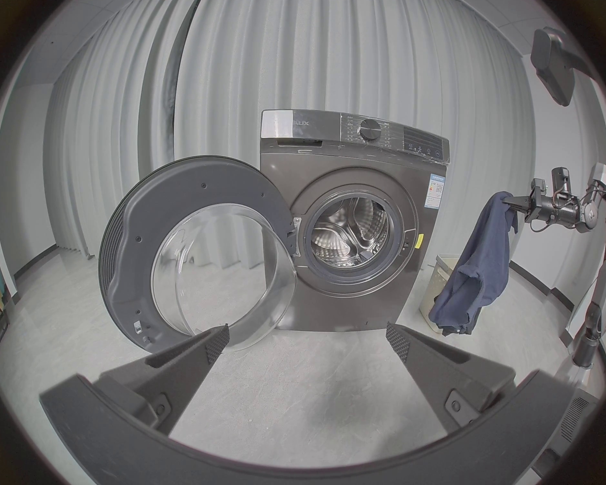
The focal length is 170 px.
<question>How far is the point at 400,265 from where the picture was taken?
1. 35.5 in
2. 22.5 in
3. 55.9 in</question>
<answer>2. 22.5 in</answer>
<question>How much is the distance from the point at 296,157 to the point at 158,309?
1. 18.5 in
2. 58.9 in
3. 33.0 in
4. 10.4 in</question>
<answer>1. 18.5 in</answer>
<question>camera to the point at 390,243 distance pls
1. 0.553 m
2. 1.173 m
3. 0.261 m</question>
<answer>1. 0.553 m</answer>
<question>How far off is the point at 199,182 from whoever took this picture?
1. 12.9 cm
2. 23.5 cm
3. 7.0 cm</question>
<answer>2. 23.5 cm</answer>
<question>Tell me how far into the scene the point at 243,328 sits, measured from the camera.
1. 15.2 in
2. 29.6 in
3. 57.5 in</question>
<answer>1. 15.2 in</answer>
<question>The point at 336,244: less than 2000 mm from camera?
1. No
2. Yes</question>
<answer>2. Yes</answer>
